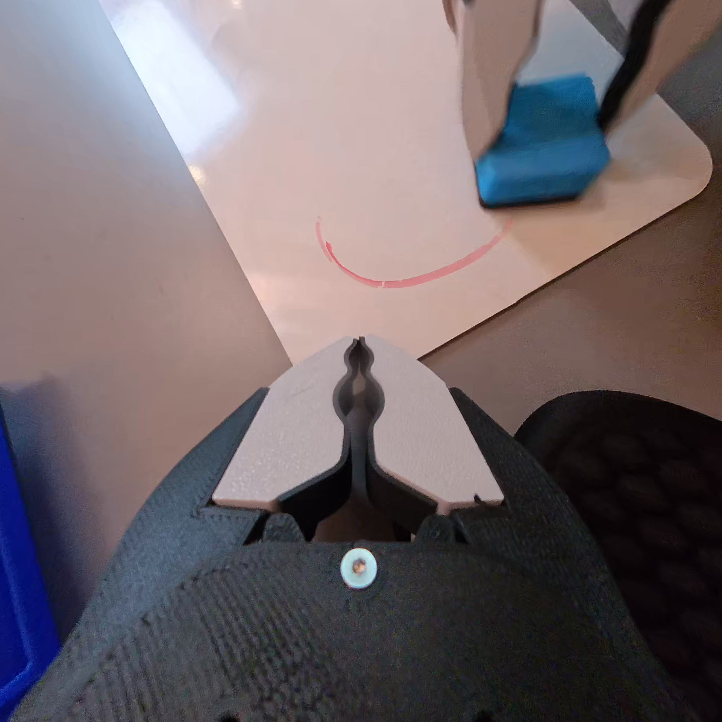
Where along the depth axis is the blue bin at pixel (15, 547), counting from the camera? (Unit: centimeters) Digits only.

12.7

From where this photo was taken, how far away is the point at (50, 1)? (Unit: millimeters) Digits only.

197

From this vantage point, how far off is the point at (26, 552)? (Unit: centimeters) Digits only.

13.3

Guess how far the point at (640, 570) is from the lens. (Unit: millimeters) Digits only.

111

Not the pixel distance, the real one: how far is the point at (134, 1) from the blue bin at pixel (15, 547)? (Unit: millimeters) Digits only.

312

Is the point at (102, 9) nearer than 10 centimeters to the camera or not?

nope

